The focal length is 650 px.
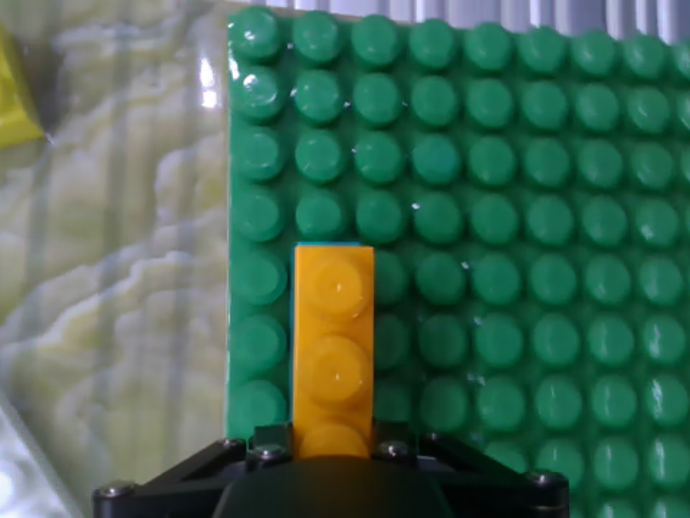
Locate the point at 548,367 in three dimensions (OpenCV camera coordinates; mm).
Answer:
(99, 53, 319)

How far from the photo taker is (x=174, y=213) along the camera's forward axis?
0.368 meters

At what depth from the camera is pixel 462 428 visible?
12.22 inches

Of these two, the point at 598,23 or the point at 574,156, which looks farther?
the point at 598,23

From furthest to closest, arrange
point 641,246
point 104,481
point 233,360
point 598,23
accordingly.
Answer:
point 598,23, point 104,481, point 641,246, point 233,360

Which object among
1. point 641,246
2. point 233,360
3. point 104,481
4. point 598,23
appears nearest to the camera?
point 233,360

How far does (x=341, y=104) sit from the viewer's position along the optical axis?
0.313 metres

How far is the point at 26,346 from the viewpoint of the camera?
358 mm

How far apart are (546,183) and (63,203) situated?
0.260 m

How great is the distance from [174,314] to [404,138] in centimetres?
16.1

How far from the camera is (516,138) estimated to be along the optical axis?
0.326 metres

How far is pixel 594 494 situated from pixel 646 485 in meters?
0.026

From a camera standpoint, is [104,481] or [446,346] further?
[104,481]

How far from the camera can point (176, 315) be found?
0.365 meters

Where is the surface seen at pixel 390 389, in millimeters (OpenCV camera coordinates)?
(22, 62, 310)

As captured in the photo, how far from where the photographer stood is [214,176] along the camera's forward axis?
0.371 m

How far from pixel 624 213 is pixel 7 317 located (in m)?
0.330

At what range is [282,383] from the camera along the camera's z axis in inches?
11.89

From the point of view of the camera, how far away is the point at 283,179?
313 mm

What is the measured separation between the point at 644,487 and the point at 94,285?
30.3cm

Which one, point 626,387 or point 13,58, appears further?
point 13,58

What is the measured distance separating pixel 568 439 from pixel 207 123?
255 millimetres

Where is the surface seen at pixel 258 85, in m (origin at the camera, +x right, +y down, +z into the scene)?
(-0.041, -0.083, 0.309)
